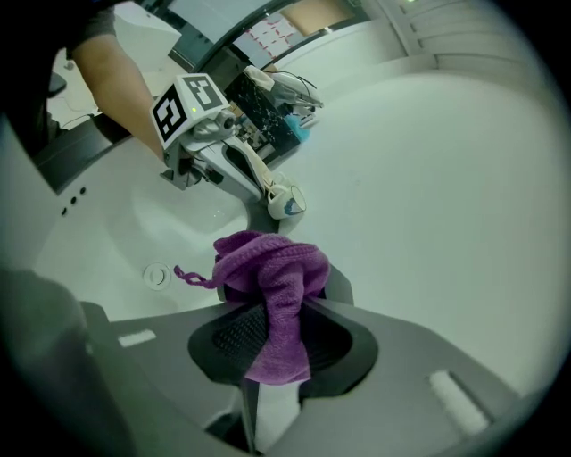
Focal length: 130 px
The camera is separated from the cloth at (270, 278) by 3.2in.
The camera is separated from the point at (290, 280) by 3.2in.
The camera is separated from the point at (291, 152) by 31.1in.
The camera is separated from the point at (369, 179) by 11.7in.
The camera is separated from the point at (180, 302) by 8.7in.
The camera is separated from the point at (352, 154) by 15.6in.
